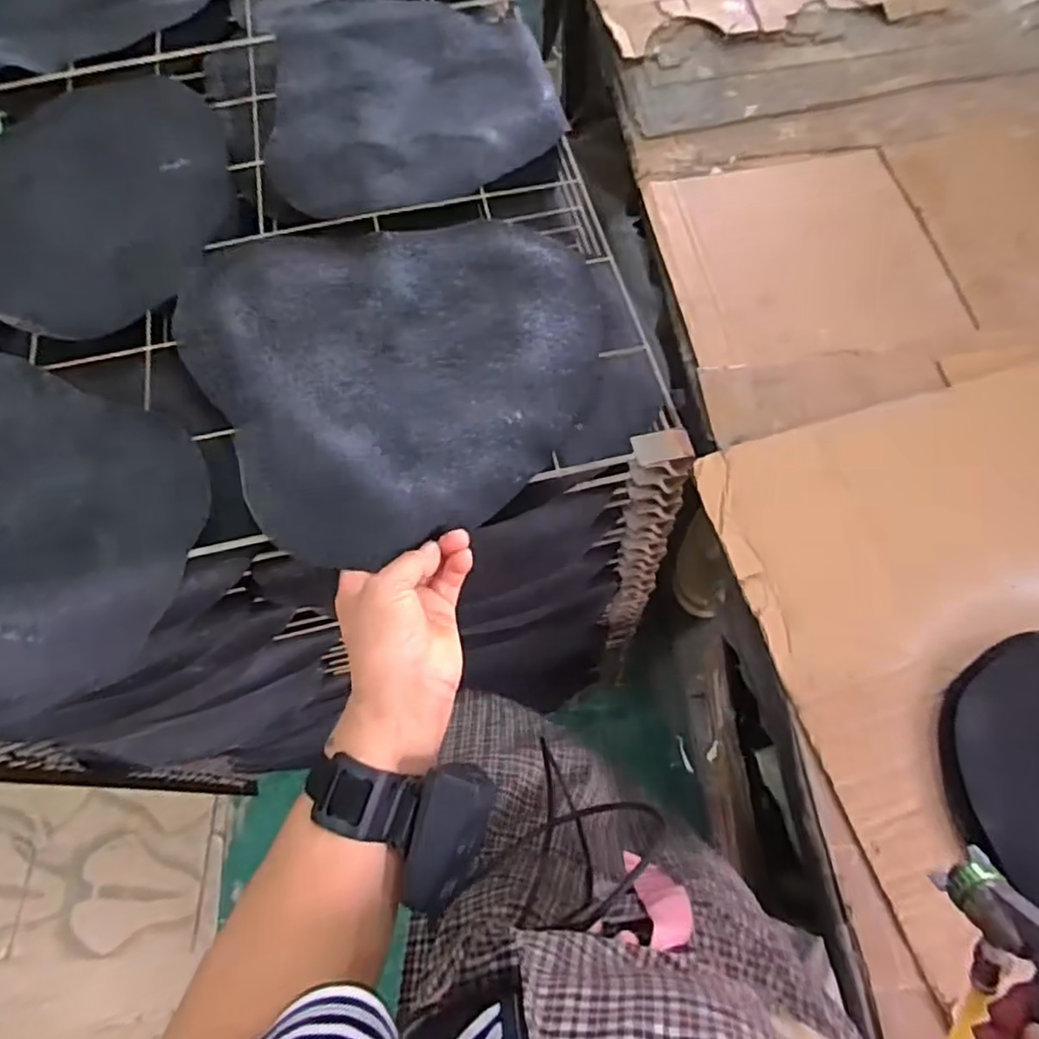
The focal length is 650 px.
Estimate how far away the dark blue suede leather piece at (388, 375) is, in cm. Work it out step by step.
Edges: (172, 335), (605, 335)
True span ≈ 34.2 cm
Apparent span = 605 - 172 = 433 px
Depth = focal length * true span / apparent span = 650 * 34.2 / 433 = 51.3 cm
